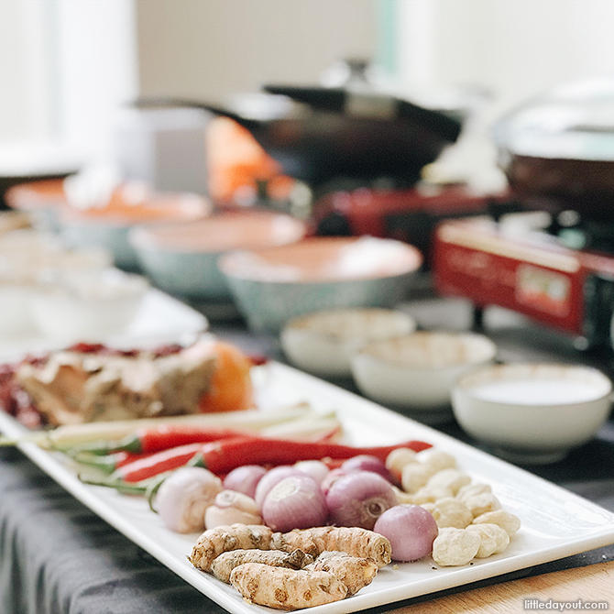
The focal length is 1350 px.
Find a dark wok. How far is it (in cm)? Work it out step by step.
Pixel: (345, 143)
Endpoints: (136, 104), (455, 140)
Span in pixels = √((455 − 136)² + (140 − 104)²) = 321 px
Actual span ≈ 40.0 cm
Depth = focal length × actual span ÷ span in pixels = 1350 × 40.0 ÷ 321 = 168.2 cm
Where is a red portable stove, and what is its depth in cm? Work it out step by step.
Pixel: (402, 213)
Endpoints: (312, 218), (516, 203)
Span in pixels = √((516 − 312)² + (218 − 203)²) = 205 px
Actual span ≈ 25.0 cm
Depth = focal length × actual span ÷ span in pixels = 1350 × 25.0 ÷ 205 = 164.6 cm
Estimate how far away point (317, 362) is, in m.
1.358
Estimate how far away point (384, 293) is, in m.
1.482
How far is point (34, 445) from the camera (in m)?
1.163
